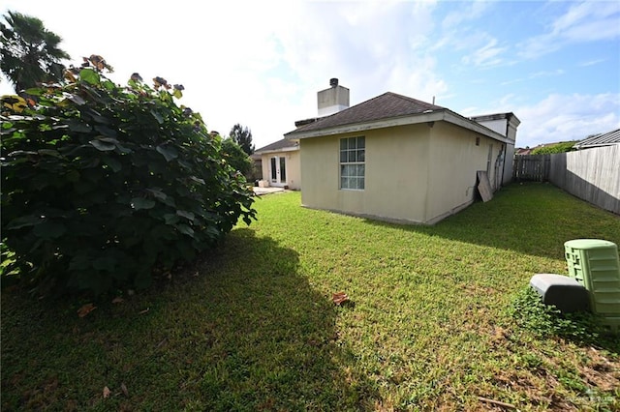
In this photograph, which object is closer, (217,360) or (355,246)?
(217,360)

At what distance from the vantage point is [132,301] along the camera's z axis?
3.10 m

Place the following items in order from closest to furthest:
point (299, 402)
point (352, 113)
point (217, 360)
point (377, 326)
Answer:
point (299, 402), point (217, 360), point (377, 326), point (352, 113)

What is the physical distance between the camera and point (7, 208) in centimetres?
239

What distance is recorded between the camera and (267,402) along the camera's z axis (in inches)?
70.3

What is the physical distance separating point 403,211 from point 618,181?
20.5 feet

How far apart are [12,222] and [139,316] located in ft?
4.86

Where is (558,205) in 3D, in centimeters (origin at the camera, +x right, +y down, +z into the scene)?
(832, -2, 813)

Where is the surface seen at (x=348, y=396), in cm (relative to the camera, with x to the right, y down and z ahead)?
(29, 143, 182)

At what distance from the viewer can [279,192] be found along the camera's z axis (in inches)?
574

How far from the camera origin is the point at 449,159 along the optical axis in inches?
281

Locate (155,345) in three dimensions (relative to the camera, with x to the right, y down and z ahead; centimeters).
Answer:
(-153, 139, 240)

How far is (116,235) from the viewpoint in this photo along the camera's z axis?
2.88 meters

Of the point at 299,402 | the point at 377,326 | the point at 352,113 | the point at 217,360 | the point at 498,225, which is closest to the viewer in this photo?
the point at 299,402

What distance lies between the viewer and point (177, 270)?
3.89 m

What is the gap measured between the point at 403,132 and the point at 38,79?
50.1 feet

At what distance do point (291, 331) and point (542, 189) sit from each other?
15.8 meters

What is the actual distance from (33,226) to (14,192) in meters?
0.48

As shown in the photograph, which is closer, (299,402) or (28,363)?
(299,402)

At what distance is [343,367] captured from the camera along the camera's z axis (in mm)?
2094

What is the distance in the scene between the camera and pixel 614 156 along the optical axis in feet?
23.8

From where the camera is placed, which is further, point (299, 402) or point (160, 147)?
point (160, 147)

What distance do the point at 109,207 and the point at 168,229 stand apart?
639 mm
